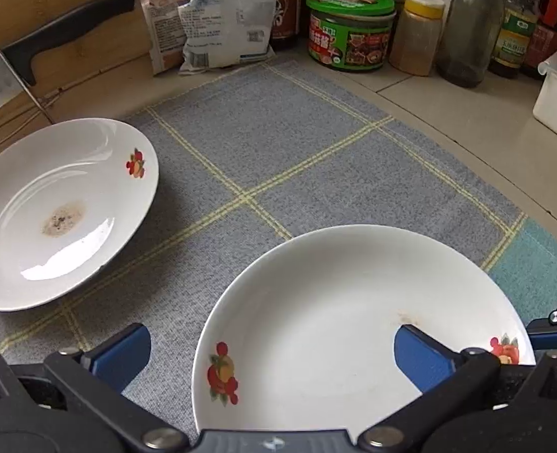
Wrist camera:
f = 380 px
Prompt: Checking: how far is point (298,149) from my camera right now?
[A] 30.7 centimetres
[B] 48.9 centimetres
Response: A

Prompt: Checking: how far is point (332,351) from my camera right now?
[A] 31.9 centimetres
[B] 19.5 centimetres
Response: B

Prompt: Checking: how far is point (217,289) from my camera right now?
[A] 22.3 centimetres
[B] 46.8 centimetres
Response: A

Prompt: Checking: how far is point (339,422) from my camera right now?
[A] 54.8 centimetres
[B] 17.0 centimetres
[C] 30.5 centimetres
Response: B

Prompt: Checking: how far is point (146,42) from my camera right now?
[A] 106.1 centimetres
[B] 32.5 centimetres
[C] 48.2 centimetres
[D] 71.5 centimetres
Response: B

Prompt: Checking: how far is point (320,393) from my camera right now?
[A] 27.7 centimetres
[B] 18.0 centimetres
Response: B

